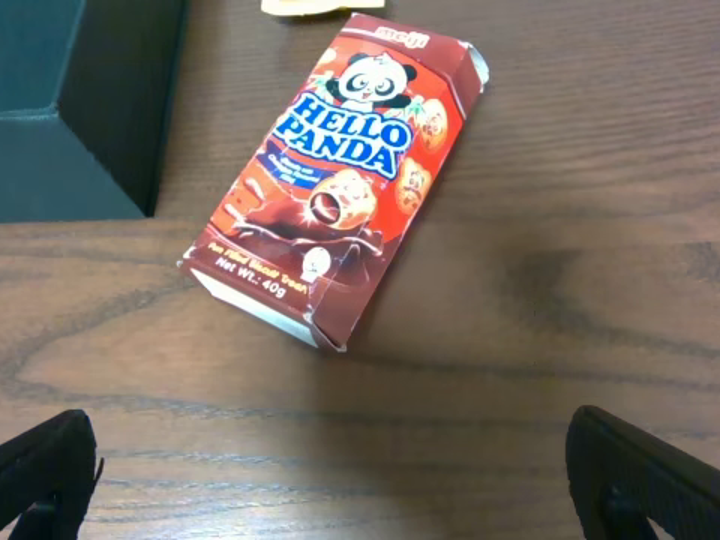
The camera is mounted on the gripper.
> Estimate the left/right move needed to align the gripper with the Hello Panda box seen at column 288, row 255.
left: 13 millimetres
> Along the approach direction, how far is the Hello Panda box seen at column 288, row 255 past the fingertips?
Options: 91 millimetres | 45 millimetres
91 millimetres
